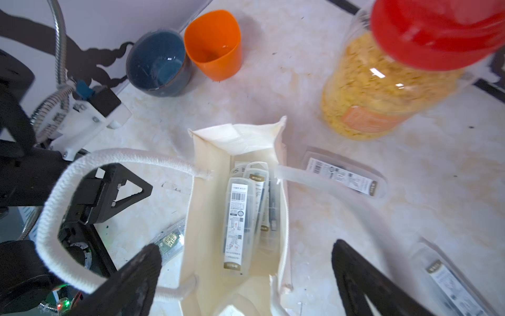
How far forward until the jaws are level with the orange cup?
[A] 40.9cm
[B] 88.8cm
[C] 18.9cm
A
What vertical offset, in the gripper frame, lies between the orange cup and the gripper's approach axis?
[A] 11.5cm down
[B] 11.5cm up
B
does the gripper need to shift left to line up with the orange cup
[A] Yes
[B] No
A
